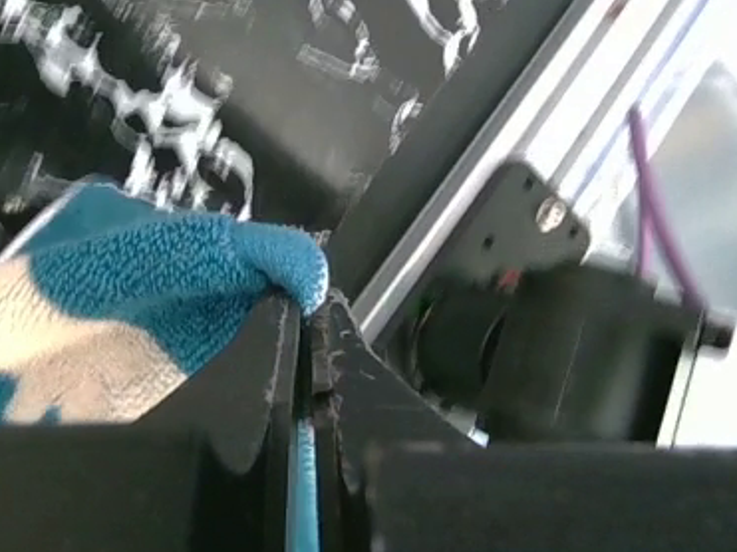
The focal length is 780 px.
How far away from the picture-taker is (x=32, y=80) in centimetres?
30.1

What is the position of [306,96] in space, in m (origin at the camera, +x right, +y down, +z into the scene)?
(-0.029, -0.085, 0.358)

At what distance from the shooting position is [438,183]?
1.303 ft

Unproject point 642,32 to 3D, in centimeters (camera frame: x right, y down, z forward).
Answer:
(16.1, -14.3, 45.3)

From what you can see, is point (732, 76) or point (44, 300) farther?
point (732, 76)

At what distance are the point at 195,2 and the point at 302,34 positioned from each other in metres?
0.053

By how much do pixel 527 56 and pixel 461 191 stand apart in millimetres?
89

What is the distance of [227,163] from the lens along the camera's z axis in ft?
1.125

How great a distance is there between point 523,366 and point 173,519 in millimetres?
255

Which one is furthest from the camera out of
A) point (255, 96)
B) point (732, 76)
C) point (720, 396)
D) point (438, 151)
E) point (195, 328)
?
point (732, 76)

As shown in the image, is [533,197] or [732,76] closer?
[533,197]

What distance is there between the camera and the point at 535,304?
0.936 ft

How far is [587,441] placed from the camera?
0.864 feet

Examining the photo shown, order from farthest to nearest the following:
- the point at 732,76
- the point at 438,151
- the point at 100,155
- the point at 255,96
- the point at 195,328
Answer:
1. the point at 732,76
2. the point at 438,151
3. the point at 255,96
4. the point at 100,155
5. the point at 195,328

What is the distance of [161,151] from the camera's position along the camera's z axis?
32.8 centimetres

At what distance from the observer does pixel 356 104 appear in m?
0.371

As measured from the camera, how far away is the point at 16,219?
0.994 ft

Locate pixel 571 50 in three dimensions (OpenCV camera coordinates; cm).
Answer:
(11.3, -12.6, 42.9)

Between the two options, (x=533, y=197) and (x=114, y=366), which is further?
(x=533, y=197)

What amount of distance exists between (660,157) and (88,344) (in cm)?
40.1

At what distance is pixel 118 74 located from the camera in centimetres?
31.6

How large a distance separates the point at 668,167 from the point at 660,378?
0.250m

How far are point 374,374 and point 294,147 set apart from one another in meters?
0.272
